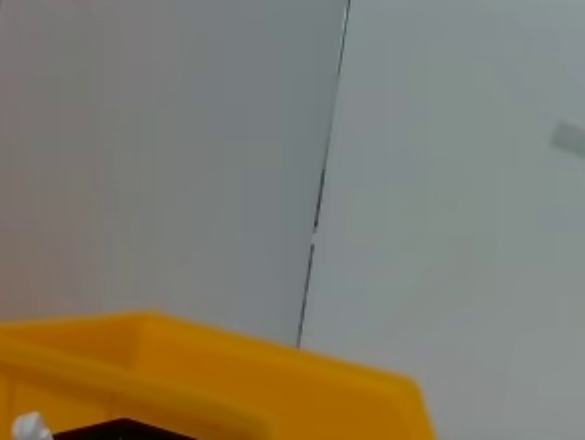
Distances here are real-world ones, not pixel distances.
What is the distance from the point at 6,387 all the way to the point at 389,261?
17.10 inches

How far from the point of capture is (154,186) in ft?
2.514

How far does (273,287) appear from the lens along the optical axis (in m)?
0.936

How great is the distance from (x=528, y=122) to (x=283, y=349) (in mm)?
347

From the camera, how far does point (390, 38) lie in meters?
0.952

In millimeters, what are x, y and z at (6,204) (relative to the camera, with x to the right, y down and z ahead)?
(-151, -9, 648)

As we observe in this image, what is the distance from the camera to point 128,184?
0.741 meters

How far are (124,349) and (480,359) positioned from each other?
0.345m

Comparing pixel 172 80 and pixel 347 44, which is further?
pixel 347 44

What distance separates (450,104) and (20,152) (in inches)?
15.54

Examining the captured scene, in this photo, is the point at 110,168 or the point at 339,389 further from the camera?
the point at 110,168

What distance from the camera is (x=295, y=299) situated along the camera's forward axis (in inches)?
38.44

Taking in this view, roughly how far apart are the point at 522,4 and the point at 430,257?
0.207 m

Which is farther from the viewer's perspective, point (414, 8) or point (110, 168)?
point (414, 8)

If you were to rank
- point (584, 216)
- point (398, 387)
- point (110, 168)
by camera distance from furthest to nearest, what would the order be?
point (584, 216), point (110, 168), point (398, 387)

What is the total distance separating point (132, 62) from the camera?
2.378 ft

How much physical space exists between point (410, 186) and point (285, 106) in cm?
12.3

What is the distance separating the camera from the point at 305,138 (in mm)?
941

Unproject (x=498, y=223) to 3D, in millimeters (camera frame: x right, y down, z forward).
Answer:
(158, 3, 925)

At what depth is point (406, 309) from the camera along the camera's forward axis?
0.956m

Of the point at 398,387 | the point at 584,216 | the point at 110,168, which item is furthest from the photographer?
the point at 584,216

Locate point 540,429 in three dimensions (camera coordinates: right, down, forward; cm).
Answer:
(18.8, 15.9, 91.7)

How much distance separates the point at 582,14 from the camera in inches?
35.25
